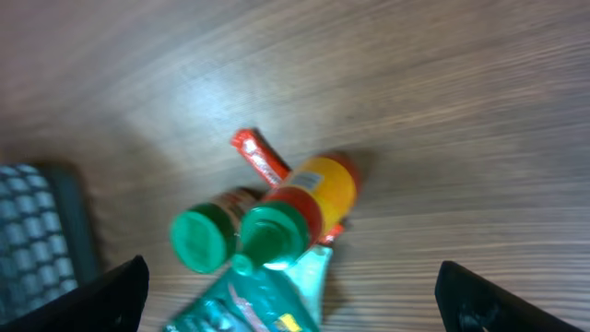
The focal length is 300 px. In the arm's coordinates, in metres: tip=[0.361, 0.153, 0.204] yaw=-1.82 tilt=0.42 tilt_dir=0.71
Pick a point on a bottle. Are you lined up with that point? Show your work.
Bottle: at (301, 208)
Spot straight below the gripper: (369, 161)
Offset right in the picture ≈ -0.025 m
Offset up in the picture ≈ -0.007 m
Picture right, in the arm's axes = (cos(yaw), sin(yaw)) = (cos(-1.82), sin(-1.82)) = (-0.247, -0.969)
Picture up, in the arm's axes = (-sin(yaw), cos(yaw)) = (0.969, -0.247)
Move = offset right · picture right + offset up · picture up = -0.025 · (-0.247, -0.969) + (-0.007) · (0.969, -0.247) = (-0.001, 0.026) m
Goal = tip + move = (0.361, 0.153) + (-0.001, 0.026) = (0.360, 0.179) m
Distance to move = √((-0.001)² + 0.026²) = 0.026 m
Lined up (within 0.02 m)? 0.026 ≥ 0.02, so no
